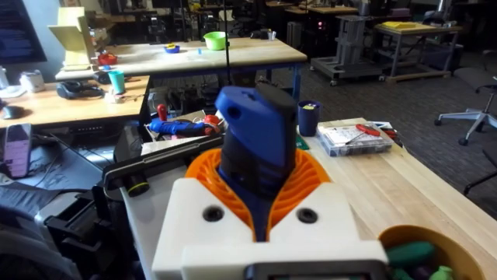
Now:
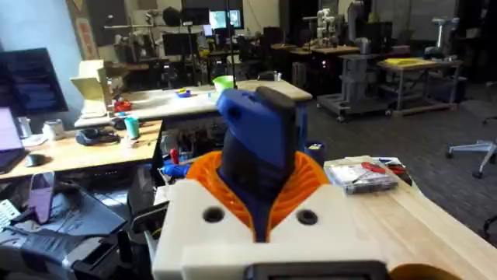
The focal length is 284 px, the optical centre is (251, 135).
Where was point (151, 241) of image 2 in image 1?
[128, 199]
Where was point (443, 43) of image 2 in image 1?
[443, 8]
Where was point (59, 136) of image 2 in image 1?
[39, 88]
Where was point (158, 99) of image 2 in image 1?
[145, 53]
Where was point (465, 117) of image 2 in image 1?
[457, 85]
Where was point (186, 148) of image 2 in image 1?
[175, 107]
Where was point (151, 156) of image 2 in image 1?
[137, 112]
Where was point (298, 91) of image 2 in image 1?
[292, 51]
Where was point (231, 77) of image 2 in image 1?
[223, 33]
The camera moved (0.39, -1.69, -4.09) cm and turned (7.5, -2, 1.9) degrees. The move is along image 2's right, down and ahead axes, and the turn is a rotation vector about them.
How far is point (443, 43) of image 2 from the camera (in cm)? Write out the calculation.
Match in image 1: (443, 8)
Lens distortion: small
Without the rotation = (443, 8) rotated by (-7.5, 2, -1.9) degrees = (444, 42)
Disparity in x = 444 - 443 = 1 px, too small to triangulate
Depth by eye ~ 430.0 cm
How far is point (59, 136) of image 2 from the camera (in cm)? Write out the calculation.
Match in image 1: (39, 88)
Lens distortion: small
Without the rotation = (39, 88) rotated by (-7.5, 2, -1.9) degrees = (56, 133)
Disparity in x = 56 - 59 = -3 px, too small to triangulate
Depth by eye ~ 173.2 cm
